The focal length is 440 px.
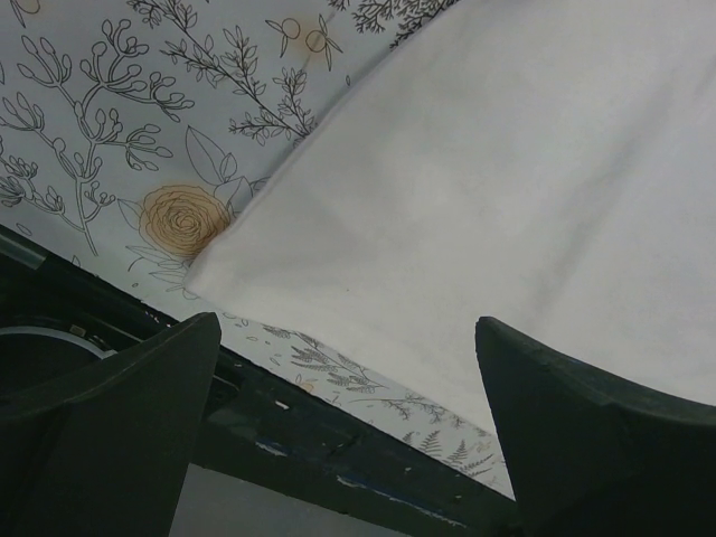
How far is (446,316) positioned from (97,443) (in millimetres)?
189

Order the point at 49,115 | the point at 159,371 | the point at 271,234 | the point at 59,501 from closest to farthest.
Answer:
the point at 59,501 → the point at 159,371 → the point at 49,115 → the point at 271,234

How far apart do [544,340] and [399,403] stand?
103 millimetres

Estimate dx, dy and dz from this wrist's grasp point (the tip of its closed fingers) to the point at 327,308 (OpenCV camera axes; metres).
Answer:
(-0.010, 0.001, 0.081)

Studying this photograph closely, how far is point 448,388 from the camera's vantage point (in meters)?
0.289

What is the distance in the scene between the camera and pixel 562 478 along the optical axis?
90mm

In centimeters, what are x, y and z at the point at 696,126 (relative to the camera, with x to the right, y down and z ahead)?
(14.1, -5.9, 17.7)

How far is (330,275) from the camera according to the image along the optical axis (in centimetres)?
21.6

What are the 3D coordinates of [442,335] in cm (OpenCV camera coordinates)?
(5.3, 3.6, 25.1)

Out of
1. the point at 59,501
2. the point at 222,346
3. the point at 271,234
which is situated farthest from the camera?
the point at 222,346

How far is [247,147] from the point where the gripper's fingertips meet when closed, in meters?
0.079

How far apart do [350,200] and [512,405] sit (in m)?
0.107

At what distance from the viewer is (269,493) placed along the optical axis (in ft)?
1.253

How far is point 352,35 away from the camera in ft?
0.479

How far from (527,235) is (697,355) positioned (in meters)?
0.183

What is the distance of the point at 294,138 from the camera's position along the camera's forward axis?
16.8 centimetres

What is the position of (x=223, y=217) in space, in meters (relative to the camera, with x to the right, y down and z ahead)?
(-0.054, -0.024, 0.189)

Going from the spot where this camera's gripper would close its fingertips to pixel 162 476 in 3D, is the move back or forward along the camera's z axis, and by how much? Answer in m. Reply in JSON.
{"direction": "back", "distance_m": 0.042}

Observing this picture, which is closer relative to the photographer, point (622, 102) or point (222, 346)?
point (622, 102)

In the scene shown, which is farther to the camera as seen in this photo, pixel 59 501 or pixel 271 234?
pixel 271 234

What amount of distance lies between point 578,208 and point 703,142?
5.3 centimetres

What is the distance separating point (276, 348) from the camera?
25.0 centimetres

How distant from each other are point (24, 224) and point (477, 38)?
0.638 ft

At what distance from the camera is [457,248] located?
210mm

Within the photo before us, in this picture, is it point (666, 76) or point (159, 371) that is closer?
point (159, 371)

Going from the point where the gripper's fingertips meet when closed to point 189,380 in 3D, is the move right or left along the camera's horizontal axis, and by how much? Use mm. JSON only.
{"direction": "left", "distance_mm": 45}

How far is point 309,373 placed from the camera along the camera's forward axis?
26.8 centimetres
